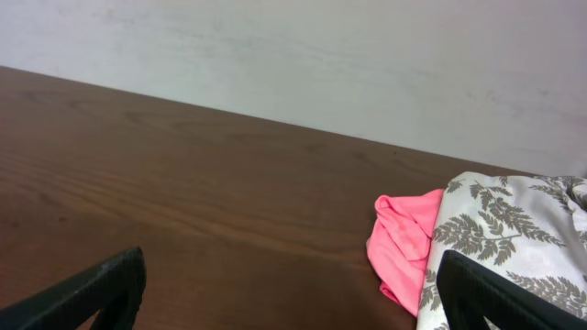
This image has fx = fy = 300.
Compared with the jaws, the patterned cloth at pixel [512, 220] is off to the right.
The axial distance from the jaws to the patterned cloth at pixel [512, 220] is 18.2cm.
Along where the gripper points, the separation between its tips and the pink cloth at pixel [398, 243] is 17.8cm.
The horizontal offset in the image from the tool tip to the pink cloth at pixel [398, 243] is 11.2cm right.
